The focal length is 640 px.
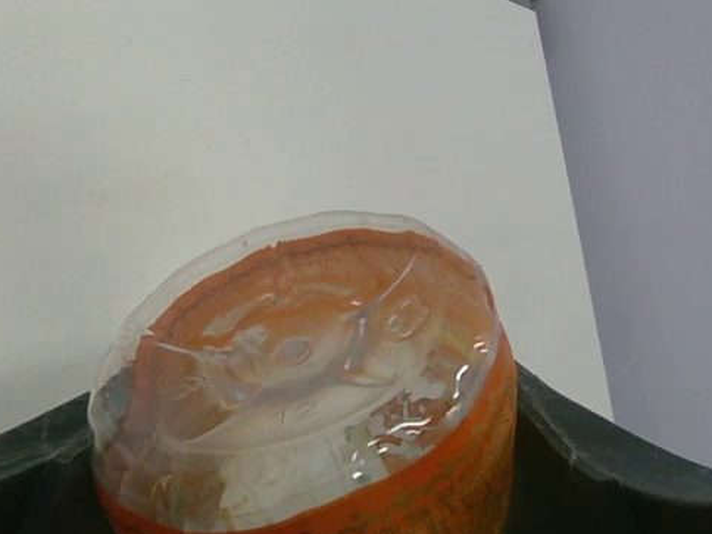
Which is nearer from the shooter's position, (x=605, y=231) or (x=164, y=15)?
(x=164, y=15)

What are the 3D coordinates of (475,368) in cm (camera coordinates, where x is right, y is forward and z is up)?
(1.8, 9.8, -1.6)

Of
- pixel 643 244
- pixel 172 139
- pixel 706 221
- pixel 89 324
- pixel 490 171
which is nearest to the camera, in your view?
pixel 89 324

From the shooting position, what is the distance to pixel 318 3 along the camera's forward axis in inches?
19.08

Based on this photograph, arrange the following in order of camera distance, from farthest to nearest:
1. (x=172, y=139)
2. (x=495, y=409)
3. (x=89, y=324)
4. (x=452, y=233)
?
(x=452, y=233)
(x=172, y=139)
(x=89, y=324)
(x=495, y=409)

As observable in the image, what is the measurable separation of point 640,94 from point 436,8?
271mm

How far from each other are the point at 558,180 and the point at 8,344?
1.844 ft

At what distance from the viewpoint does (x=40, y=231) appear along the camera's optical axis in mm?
320

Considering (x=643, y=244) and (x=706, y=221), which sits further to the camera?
(x=643, y=244)

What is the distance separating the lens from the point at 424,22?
1.884 feet

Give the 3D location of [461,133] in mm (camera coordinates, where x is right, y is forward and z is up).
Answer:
(96, 583, 122)

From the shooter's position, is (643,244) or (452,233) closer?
(452,233)

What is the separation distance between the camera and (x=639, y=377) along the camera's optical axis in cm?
69.9

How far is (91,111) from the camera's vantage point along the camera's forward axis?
1.147 ft

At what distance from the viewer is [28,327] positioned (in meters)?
0.31

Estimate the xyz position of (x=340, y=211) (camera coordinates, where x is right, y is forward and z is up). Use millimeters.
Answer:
(-11, 462, 40)

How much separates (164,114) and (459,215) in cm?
27.6

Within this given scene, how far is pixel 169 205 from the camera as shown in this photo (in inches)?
14.64

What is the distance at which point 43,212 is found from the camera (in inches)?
12.72

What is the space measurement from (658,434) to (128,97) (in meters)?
0.63

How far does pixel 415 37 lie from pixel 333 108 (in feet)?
0.45

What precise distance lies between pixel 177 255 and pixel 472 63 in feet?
1.24

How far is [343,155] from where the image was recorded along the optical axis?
1.557 ft
